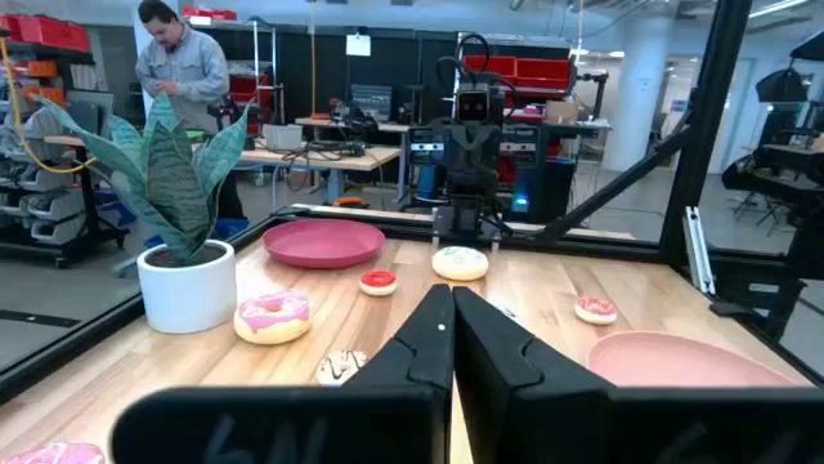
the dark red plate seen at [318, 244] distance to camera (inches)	27.6
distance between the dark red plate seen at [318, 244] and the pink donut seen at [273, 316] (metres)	0.275
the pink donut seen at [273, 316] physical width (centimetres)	7.8
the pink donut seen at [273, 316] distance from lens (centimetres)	43.5
